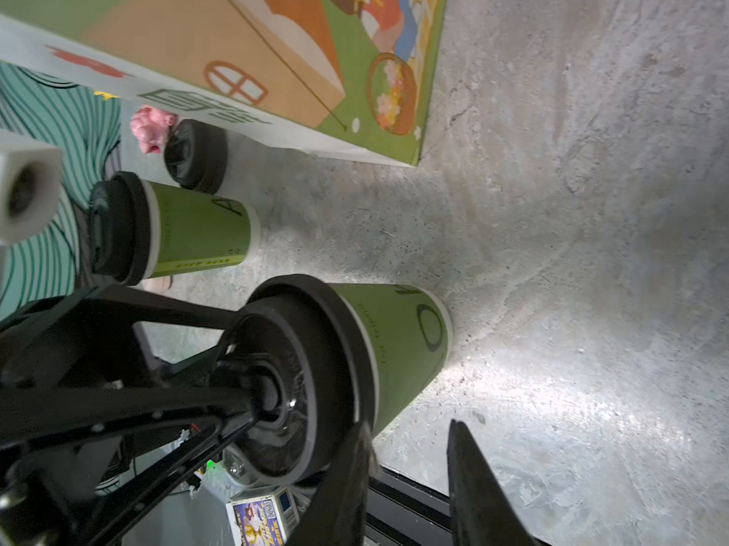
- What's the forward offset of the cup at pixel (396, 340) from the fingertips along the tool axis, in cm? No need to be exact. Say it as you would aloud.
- Six centimetres
